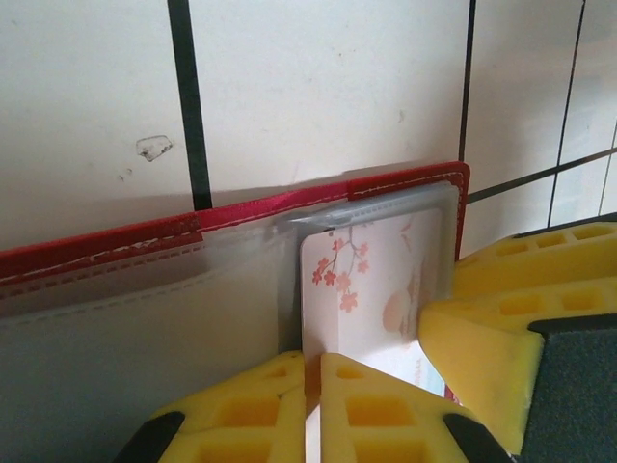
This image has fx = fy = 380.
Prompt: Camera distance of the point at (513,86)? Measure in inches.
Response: ~6.0 in

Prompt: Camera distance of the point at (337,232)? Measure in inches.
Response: ~3.9 in

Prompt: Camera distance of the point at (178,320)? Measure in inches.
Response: ~3.0 in

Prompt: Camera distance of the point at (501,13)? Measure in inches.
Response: ~5.3 in

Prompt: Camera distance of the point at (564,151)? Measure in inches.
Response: ~8.0 in

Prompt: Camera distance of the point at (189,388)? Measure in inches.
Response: ~3.2 in

